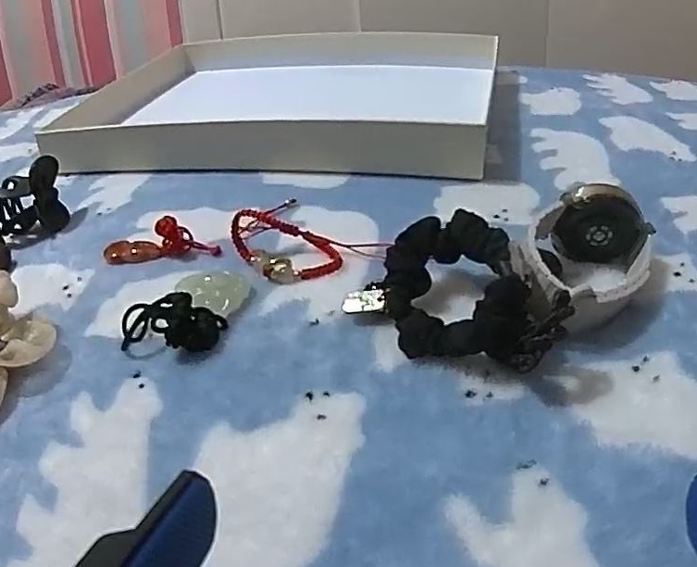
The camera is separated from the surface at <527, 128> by 38.7 centimetres.
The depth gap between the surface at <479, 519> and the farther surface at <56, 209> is 17.5 centimetres.
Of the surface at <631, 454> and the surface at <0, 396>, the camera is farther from the surface at <0, 396>.
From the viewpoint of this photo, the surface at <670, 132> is 36.8 centimetres away.
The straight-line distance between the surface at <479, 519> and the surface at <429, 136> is 22.2 centimetres.
